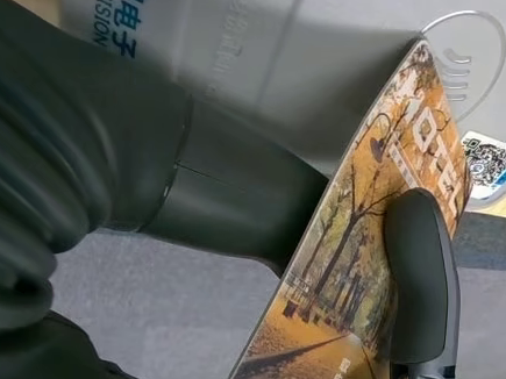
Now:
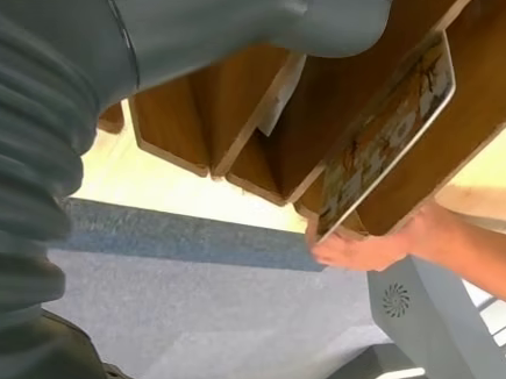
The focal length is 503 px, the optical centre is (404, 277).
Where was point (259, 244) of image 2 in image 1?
[482, 244]
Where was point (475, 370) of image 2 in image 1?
out of view
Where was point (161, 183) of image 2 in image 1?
out of view
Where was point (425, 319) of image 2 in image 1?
out of view
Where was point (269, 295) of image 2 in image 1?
[486, 296]
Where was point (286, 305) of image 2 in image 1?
[502, 306]
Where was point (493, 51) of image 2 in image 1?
out of view
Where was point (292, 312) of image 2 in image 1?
out of view
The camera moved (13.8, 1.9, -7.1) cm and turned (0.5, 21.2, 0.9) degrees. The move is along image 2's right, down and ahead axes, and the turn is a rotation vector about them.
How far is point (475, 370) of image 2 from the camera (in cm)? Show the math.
Same point in image 1: out of view, so can't triangulate
Depth: about 118.5 cm
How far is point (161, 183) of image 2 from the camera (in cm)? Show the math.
Same point in image 1: out of view, so can't triangulate
Depth: about 30.3 cm
